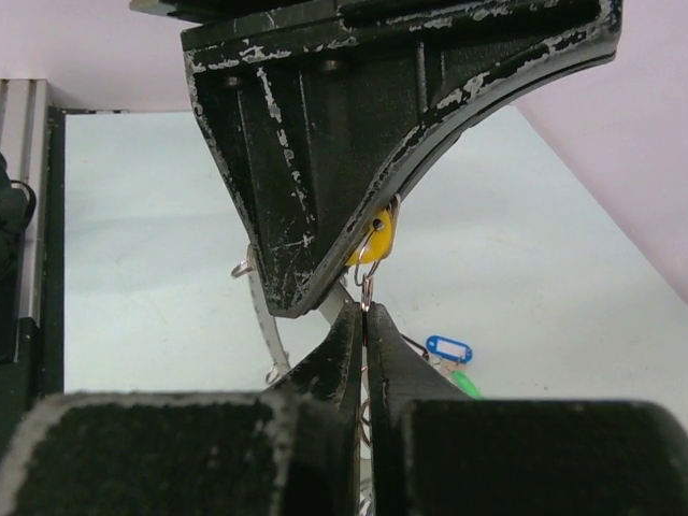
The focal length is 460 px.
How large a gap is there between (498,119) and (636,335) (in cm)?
42.3

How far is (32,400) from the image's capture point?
377mm

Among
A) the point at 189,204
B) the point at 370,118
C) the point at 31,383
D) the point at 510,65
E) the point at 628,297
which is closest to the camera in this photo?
the point at 510,65

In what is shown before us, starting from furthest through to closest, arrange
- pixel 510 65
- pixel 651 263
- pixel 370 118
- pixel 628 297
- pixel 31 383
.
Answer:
pixel 651 263, pixel 628 297, pixel 31 383, pixel 370 118, pixel 510 65

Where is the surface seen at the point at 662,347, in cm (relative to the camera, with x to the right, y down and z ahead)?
(38.1, 10.7, 52.9)

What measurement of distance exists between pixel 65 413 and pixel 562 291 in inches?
23.48

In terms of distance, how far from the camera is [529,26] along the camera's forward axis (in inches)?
3.30

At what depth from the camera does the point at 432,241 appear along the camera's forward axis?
56.9 centimetres

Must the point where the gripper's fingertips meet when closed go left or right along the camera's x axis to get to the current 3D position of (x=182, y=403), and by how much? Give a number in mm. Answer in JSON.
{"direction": "left", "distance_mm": 19}

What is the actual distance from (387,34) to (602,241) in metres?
0.645

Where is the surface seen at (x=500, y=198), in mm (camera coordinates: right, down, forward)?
(223, -85, 649)

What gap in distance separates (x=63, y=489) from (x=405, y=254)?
0.524 metres

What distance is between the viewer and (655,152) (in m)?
0.605

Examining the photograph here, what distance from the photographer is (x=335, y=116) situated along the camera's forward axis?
0.119 metres

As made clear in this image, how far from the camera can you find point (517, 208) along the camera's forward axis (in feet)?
2.108

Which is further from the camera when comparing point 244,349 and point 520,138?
point 520,138

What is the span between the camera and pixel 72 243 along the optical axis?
1.555ft

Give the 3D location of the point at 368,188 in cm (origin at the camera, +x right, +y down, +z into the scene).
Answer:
(0.6, -1.8, 12.0)

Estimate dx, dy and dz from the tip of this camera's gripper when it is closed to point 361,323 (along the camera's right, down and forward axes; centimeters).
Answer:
(-0.2, 0.0, -2.6)

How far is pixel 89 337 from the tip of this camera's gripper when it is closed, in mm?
358

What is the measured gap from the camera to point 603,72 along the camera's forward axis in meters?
0.661

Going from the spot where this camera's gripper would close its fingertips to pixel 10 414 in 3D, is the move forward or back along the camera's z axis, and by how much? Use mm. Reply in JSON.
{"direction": "forward", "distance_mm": 213}

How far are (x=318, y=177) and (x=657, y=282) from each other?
64.0 centimetres

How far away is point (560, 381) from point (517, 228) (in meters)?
0.221

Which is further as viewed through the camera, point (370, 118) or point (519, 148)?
point (519, 148)

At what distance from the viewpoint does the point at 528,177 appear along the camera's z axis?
69.2 cm

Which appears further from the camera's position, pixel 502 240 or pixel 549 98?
pixel 549 98
